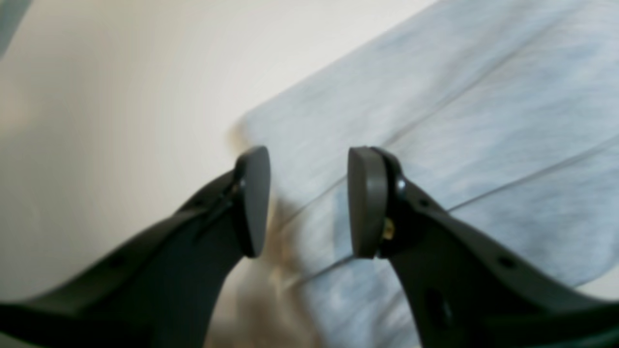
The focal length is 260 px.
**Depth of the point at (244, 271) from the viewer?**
228 mm

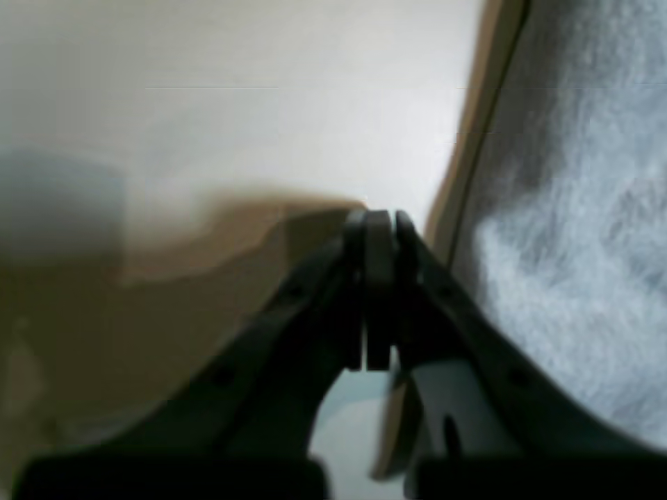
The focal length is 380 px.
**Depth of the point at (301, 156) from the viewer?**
109 mm

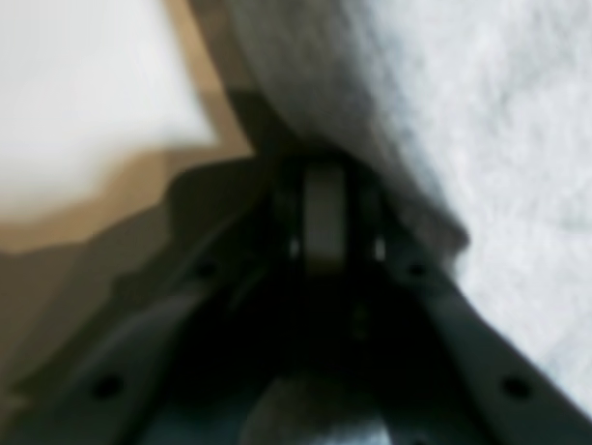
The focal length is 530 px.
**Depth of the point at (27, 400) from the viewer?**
116 mm

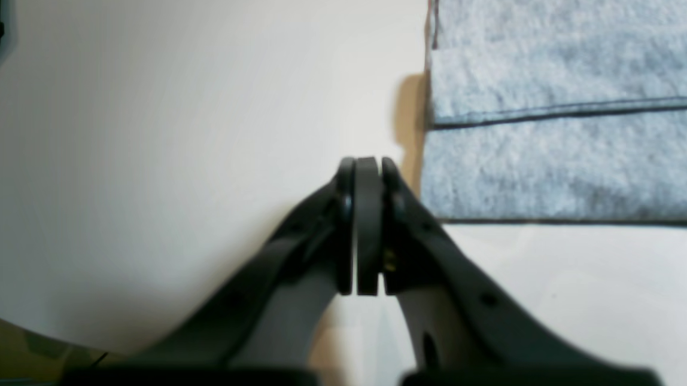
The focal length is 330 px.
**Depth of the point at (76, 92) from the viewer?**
268 mm

